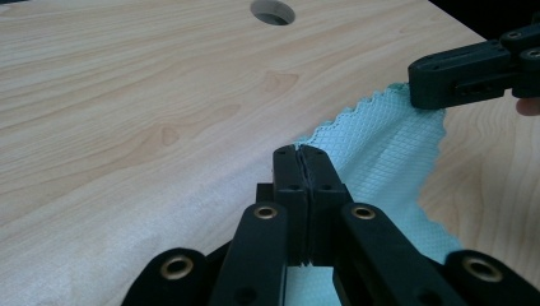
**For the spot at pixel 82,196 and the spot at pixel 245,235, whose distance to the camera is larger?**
The spot at pixel 82,196

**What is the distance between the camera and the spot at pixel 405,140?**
14.6 cm

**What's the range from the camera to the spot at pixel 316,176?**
8.3 cm

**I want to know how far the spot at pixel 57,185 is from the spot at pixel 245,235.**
14.6 cm

